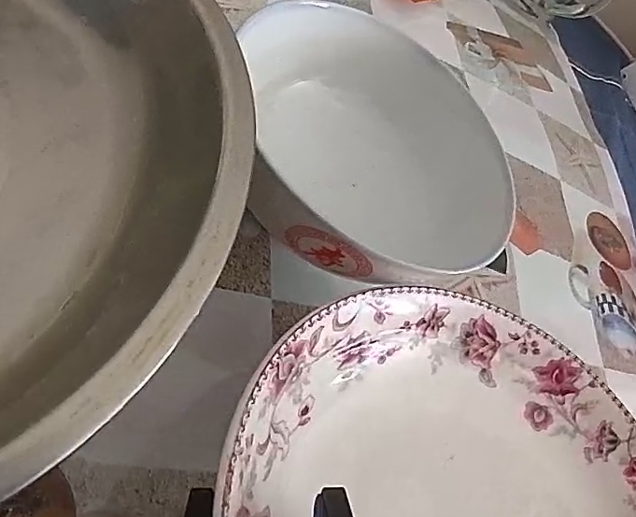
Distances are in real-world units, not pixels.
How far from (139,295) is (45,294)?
0.03m

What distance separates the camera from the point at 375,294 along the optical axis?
0.523 ft

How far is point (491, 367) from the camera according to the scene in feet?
0.61

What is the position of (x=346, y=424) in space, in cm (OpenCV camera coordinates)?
(0.8, 4.7, 15.7)

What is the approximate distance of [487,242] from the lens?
7.48 inches

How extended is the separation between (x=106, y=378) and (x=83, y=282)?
0.05m

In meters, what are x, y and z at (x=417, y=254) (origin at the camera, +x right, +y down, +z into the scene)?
(0.036, -0.002, 0.206)

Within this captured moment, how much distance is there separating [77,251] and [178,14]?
79 mm

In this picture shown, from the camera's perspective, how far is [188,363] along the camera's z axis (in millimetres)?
172

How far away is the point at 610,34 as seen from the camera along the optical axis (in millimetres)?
531

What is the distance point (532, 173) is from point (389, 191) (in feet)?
0.47

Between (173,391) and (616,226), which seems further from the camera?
(616,226)

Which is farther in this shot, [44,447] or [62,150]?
[62,150]

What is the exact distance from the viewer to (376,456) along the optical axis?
15.8 centimetres

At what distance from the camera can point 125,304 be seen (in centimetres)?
11.9

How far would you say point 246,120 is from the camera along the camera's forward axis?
145mm

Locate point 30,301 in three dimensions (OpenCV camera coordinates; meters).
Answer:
(-0.071, 0.009, 0.129)

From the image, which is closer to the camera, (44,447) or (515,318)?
(44,447)

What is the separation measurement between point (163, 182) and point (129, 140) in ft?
0.08

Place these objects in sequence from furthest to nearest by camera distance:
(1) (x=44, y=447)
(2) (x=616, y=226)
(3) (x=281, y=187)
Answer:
1. (2) (x=616, y=226)
2. (3) (x=281, y=187)
3. (1) (x=44, y=447)

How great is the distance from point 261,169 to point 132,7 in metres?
0.07

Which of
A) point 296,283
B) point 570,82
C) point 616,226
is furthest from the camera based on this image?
point 570,82

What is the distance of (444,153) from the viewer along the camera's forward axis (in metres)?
0.23
